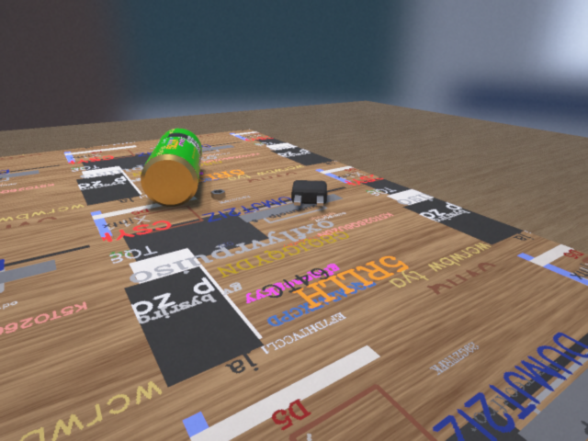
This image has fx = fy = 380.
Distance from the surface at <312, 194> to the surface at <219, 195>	3.8 inches
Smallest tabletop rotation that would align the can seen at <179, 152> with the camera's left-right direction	80 deg
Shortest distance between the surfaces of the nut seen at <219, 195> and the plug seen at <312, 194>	2.8 inches
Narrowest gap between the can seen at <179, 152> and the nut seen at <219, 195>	0.6 inches
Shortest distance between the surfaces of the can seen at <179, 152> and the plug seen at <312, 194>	3.6 inches
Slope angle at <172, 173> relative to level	90 deg
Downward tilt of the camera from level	24 deg
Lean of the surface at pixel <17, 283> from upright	90 deg
